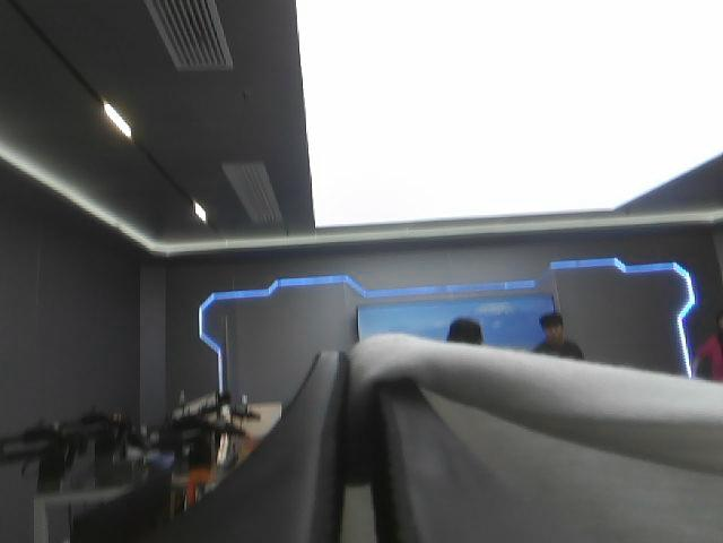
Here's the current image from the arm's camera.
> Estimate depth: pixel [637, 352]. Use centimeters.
468.9 centimeters
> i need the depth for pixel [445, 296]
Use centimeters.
497.9 centimeters
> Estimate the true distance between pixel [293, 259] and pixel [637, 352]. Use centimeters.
306.6 centimeters
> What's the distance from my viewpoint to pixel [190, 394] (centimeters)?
471.8 centimeters
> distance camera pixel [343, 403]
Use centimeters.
9.8 centimeters
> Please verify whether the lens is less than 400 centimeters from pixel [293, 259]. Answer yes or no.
no
